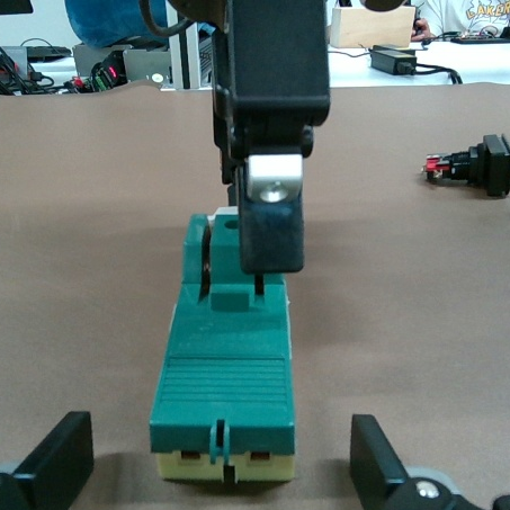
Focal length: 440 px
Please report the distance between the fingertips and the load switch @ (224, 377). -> 3.8 centimetres
